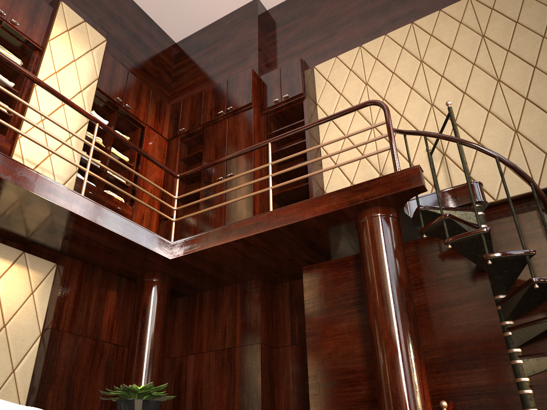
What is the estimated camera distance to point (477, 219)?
114 inches

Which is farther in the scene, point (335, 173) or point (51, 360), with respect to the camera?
point (335, 173)

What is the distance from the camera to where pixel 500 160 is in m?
3.05

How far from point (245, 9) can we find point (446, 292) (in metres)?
4.99

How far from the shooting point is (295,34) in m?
6.19

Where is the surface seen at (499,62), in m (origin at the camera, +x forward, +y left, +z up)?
(4.39, -2.10, 1.33)

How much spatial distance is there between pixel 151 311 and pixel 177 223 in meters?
1.23

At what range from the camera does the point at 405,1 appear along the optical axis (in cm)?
539

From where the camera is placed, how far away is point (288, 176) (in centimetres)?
504

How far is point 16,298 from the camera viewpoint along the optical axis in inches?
140

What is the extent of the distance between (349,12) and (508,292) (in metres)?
4.09

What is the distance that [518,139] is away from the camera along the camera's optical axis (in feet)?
13.1

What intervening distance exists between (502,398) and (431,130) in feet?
8.18

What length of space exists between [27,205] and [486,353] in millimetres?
3148

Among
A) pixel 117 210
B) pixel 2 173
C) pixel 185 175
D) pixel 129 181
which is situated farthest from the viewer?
pixel 117 210

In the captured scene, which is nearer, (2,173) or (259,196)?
(2,173)

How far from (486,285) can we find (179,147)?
3.81m

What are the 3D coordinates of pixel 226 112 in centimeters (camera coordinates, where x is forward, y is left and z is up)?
(545, 54, 106)

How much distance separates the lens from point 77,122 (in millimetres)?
4575

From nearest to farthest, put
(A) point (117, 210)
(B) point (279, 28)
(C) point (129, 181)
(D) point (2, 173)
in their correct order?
(D) point (2, 173), (C) point (129, 181), (A) point (117, 210), (B) point (279, 28)

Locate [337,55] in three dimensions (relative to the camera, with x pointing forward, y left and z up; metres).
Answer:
(5.61, -0.76, 1.77)

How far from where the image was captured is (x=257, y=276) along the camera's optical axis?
446cm

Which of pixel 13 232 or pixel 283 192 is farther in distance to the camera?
pixel 283 192
